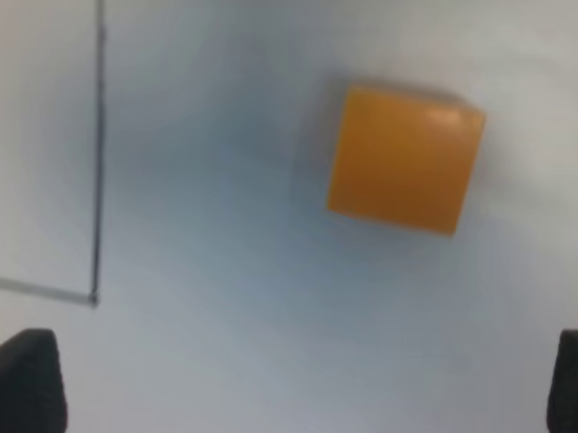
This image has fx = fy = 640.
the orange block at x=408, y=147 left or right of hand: right
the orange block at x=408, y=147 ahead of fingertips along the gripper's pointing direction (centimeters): 8.3
